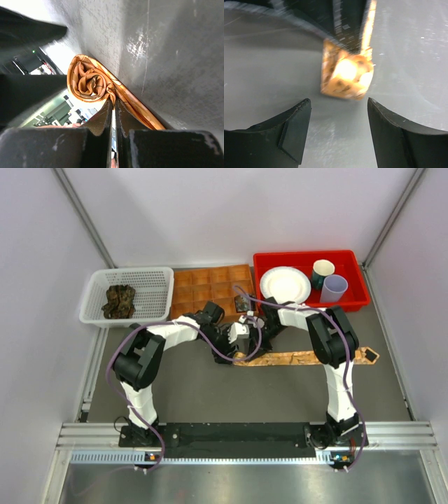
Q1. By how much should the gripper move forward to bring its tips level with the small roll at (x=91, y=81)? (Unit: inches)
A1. 0.3

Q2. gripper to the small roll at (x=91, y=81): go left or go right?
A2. left

